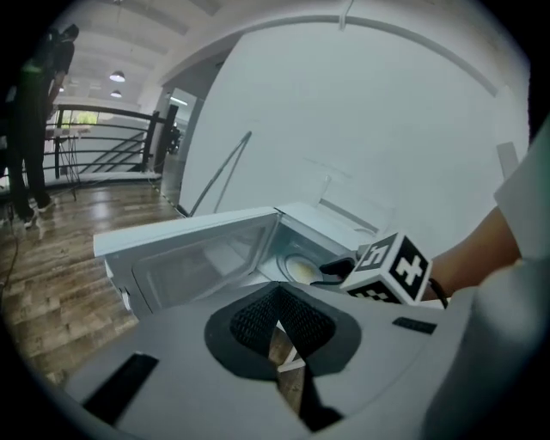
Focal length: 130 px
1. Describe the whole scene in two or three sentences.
A gripper with dark, textured fingers is in front of a white box-like appliance, and an arm reaches in from the right beside a cube with black and white markers. Behind it is a large pale wall. On the left, a person in dark clothes stands near a black railing.
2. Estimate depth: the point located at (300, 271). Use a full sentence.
Relative to the camera, the point located at (300, 271) sits at a depth of 46.1cm.
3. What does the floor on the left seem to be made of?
Wood or wood-look planks
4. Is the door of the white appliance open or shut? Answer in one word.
Open
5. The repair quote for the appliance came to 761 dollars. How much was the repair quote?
761 dollars
